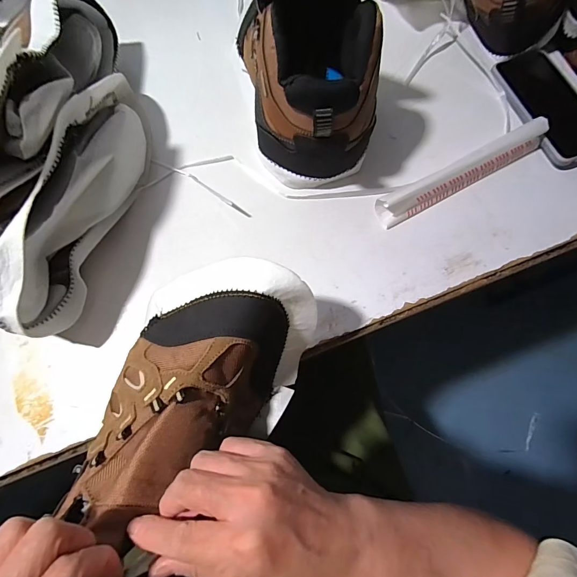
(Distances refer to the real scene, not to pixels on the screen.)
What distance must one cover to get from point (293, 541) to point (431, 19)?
609 mm

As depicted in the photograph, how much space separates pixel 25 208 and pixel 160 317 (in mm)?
136

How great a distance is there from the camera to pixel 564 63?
457 millimetres

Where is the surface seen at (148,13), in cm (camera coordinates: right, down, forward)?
(-18.7, -36.7, 46.9)

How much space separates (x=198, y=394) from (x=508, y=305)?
1.158m

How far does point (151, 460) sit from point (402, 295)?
10.92 inches

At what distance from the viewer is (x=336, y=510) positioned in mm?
218

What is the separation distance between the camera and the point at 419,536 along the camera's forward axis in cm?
23.6

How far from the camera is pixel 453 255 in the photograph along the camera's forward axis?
0.390m

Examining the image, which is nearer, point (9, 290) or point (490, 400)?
point (9, 290)

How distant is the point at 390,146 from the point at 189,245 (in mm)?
269

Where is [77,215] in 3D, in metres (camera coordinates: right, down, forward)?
(-0.204, -0.071, 0.340)

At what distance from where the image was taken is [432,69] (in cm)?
45.1

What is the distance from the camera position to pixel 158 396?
25.6 cm

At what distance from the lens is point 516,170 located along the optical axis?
0.418 m

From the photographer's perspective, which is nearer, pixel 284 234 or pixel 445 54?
pixel 284 234

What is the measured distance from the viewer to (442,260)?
38.8cm

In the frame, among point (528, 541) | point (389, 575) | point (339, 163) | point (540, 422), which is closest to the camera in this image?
point (389, 575)

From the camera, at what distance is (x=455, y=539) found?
9.78 inches

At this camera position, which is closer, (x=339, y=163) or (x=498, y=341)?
(x=339, y=163)

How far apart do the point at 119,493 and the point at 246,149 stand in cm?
35.6

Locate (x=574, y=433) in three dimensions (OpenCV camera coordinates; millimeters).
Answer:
(980, 497, 1206)

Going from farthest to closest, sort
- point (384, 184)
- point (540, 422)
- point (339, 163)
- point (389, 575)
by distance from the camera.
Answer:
1. point (540, 422)
2. point (384, 184)
3. point (339, 163)
4. point (389, 575)
